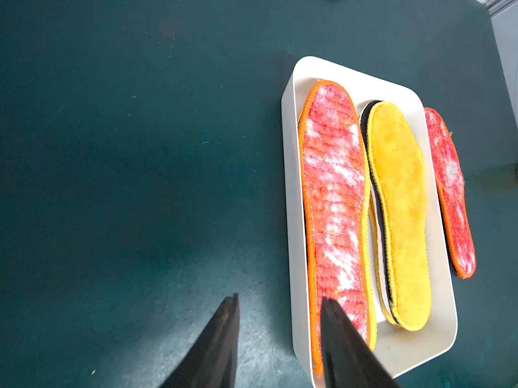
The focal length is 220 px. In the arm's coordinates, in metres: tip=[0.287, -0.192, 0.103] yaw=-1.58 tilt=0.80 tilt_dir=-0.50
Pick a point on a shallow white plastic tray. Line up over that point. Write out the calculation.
Shallow white plastic tray: at (404, 349)
Where the gripper would land: (233, 278)
Error right in the image: about 0.167 m
Error up in the image: about -0.070 m
Image right, in the arm's axes = (cos(yaw), sin(yaw)) = (cos(-1.58), sin(-1.58)) = (-0.009, -1.000)
Image up, in the arm's axes = (-sin(yaw), cos(yaw)) = (1.000, -0.009)
Move = error right * image right + error up * image up = 0.167 * (-0.009, -1.000) + (-0.070) * (1.000, -0.009) = (-0.072, -0.166) m
Target = tip + move = (0.287, -0.192) + (-0.072, -0.166) = (0.215, -0.358) m
Distance to move = sqrt((-0.072)^2 + (-0.166)^2) = 0.181 m
Lined up before moving (within 0.02 m)? 0.181 >= 0.02, so no
